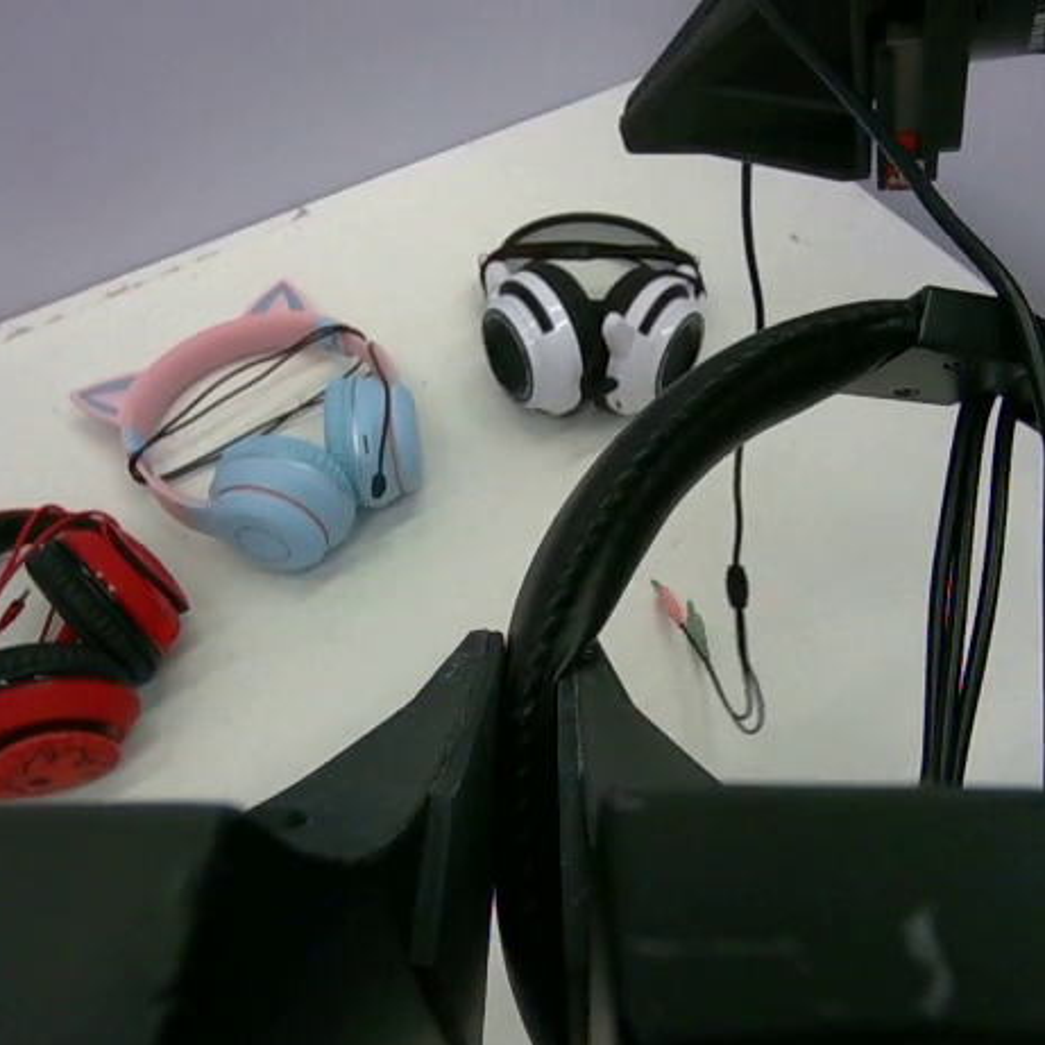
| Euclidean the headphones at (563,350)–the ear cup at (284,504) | 19.7 centimetres |
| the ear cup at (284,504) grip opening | 8.0 centimetres |
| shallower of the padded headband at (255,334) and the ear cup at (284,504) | The ear cup |
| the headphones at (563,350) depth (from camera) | 56.0 centimetres |
